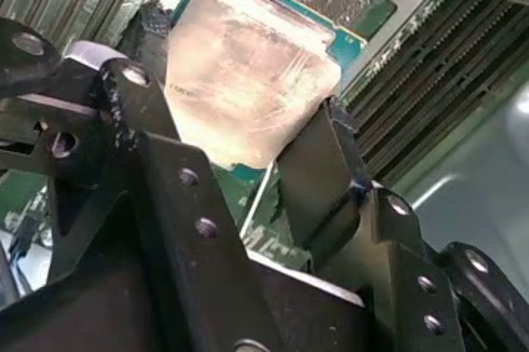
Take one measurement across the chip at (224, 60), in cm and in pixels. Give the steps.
Actual size ≈ 4.1 cm
Opposite edges: (171, 27), (310, 114)
Apparent size = √((310 - 171)² + (114 - 27)²) = 164 px
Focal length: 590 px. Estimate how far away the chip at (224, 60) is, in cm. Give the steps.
Distance from the camera = focal length · actual size / apparent size = 590 · 4.1 / 164 = 14.8 cm
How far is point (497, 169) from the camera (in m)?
0.202
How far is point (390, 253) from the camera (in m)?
0.098
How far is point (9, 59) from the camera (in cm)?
9.8
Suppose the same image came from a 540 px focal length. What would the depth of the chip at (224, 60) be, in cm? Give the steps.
Distance from the camera = focal length · actual size / apparent size = 540 · 4.1 / 164 = 13.5 cm
